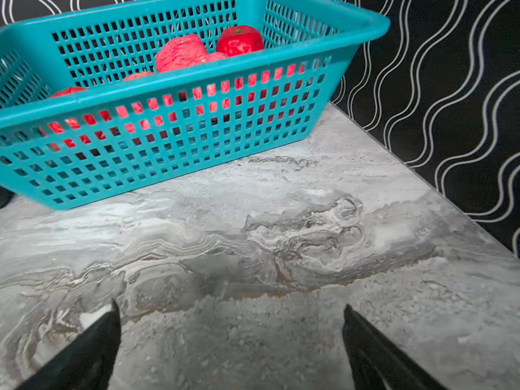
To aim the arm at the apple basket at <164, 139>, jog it 6.0 cm left and 4.3 cm up.
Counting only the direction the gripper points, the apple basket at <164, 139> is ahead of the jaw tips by 12.9 cm.
